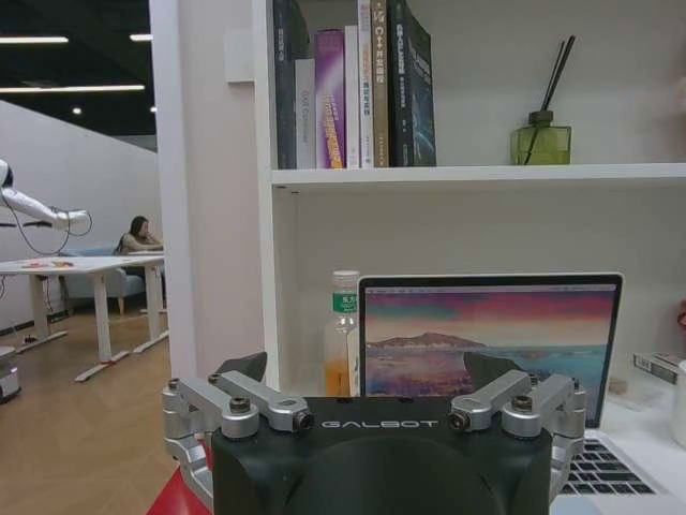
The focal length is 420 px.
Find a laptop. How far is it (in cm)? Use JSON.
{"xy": [551, 322], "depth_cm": 48.5}
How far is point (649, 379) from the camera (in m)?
0.717
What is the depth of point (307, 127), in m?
0.623
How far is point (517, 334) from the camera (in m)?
0.489
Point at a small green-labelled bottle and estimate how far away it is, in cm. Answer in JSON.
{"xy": [551, 147], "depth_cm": 73.9}
